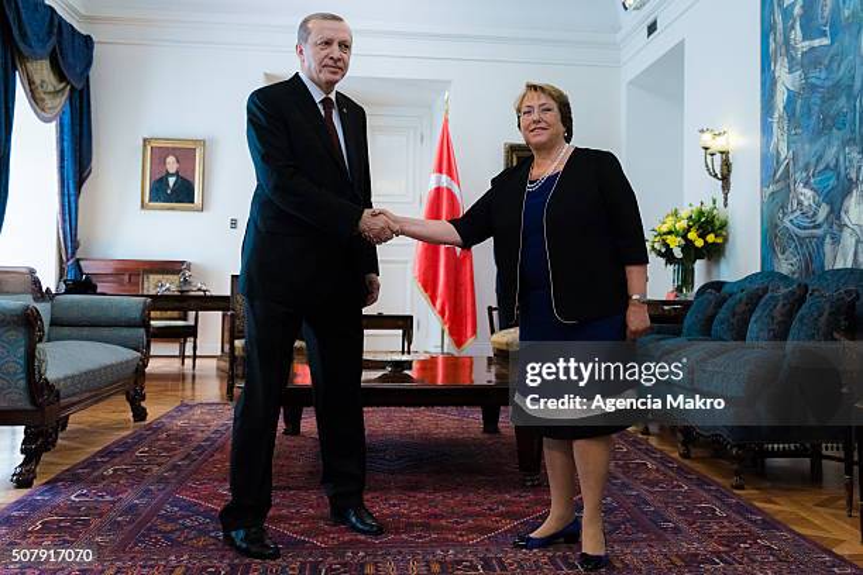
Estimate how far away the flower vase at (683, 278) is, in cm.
549.2
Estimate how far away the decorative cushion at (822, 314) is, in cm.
283.4
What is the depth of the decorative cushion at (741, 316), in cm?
375.8
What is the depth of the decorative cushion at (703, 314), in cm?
428.9
